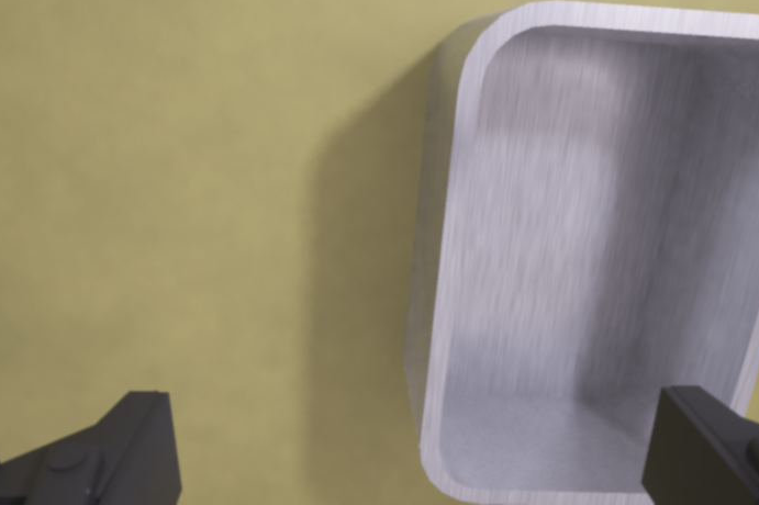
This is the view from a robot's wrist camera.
Input: how much to nudge the hand left or right for point column 623, row 104
Roughly is fine. Answer in a sentence.
Output: That's 125 millimeters right.
Input: how much distance between gripper fingers and the bin at column 601, row 234
Roughly is fine. Tell me briefly.
Output: About 245 millimeters straight-line.
Input: Can you tell how far point column 623, row 104 is from the camera? Roughly is fine. Answer in a sentence.
Output: The camera is 287 millimeters from point column 623, row 104.
